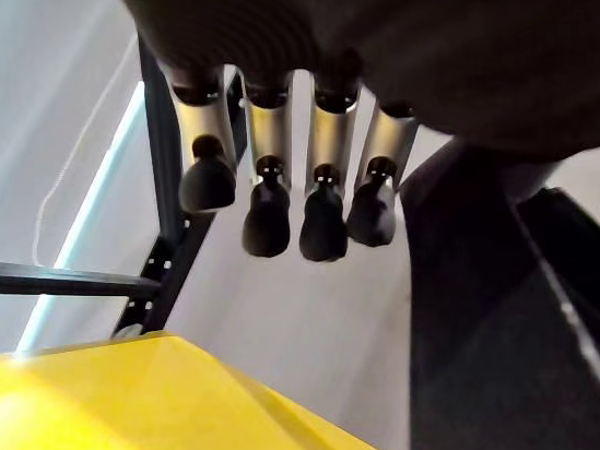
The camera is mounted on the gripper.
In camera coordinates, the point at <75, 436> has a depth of 5.2 inches.
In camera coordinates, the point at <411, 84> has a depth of 2.6 inches.
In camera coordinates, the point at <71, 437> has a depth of 5.1 inches.
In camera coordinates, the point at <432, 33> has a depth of 2.1 inches.
